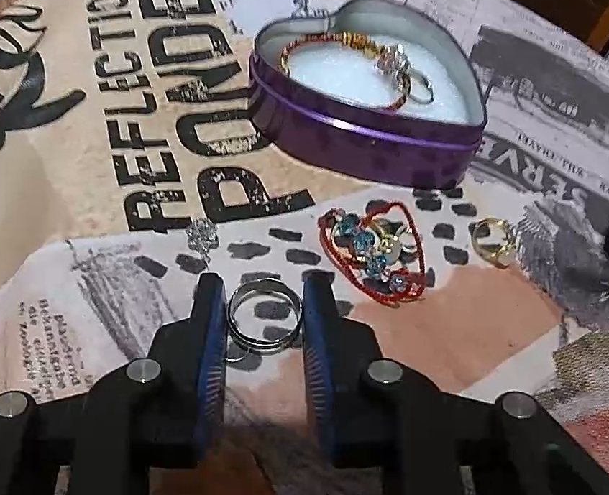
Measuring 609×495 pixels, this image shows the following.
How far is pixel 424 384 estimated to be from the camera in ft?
0.26

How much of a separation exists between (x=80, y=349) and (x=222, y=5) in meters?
0.19

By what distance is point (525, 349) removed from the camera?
134 millimetres

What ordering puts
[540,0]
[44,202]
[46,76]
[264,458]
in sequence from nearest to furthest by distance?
1. [264,458]
2. [44,202]
3. [46,76]
4. [540,0]

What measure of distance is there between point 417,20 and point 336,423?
0.19 m

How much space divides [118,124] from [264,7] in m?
0.12

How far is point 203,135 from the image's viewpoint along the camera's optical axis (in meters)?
0.17

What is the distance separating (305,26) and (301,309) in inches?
5.10

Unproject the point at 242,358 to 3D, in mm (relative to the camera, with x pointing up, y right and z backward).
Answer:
(-32, -17, -124)

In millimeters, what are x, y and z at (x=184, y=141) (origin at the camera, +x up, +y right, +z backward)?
(41, -47, -165)

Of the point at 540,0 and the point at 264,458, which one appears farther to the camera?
the point at 540,0

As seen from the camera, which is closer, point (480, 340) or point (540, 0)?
point (480, 340)

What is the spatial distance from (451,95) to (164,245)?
0.13m

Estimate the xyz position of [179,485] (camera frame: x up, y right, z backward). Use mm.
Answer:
(-62, -30, -98)

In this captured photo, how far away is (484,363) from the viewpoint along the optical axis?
130 millimetres

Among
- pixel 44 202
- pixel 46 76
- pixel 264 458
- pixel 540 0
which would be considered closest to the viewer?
pixel 264 458

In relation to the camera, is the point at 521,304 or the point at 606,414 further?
the point at 521,304

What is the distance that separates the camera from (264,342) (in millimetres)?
128

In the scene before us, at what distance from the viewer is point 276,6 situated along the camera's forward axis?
223 mm

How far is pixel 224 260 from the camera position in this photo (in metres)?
0.14

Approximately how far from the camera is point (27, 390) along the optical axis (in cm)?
10.0

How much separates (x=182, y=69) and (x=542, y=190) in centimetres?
17.8

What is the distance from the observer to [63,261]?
11.9 cm
